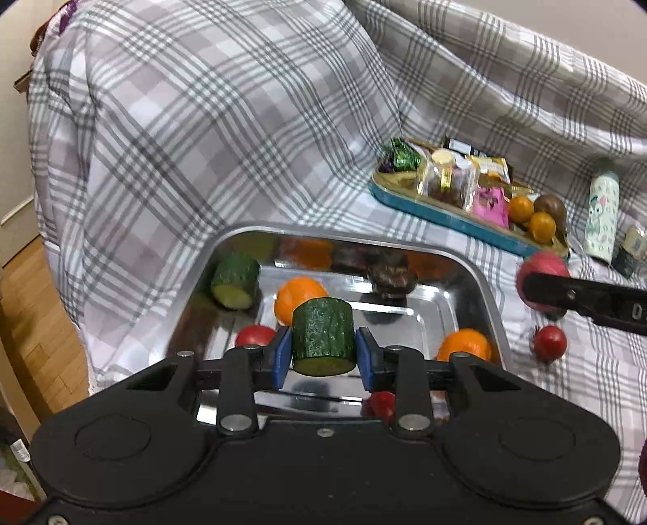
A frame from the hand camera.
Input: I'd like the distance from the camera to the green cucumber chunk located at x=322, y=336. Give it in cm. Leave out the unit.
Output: 14.1
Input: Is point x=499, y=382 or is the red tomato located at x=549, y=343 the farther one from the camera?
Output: red tomato located at x=549, y=343
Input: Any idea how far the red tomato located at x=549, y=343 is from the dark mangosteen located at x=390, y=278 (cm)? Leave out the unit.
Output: 16.8
